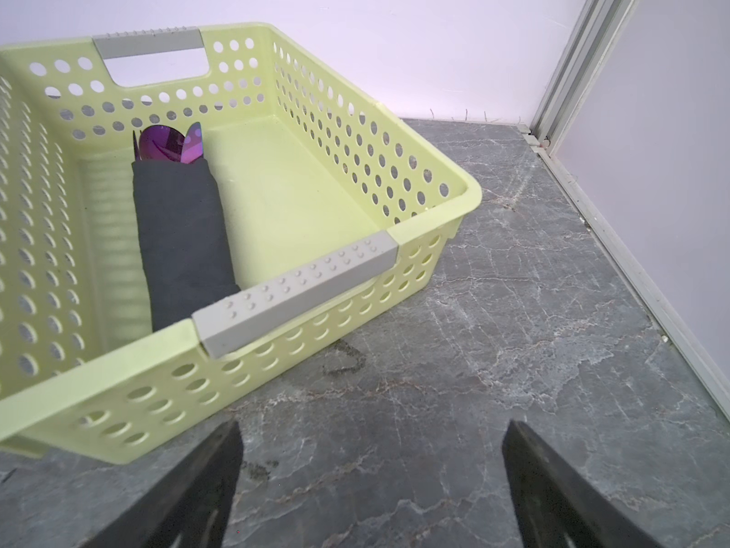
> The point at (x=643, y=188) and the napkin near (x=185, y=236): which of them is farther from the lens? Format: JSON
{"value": "point at (x=643, y=188)"}
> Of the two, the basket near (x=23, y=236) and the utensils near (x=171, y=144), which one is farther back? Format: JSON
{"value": "utensils"}
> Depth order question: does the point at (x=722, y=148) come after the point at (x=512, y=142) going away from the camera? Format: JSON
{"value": false}
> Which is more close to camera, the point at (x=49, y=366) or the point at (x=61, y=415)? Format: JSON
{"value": "point at (x=61, y=415)"}
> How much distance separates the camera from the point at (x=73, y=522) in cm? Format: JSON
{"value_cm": 14}
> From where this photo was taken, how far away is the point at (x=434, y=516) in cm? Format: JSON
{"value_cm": 14}
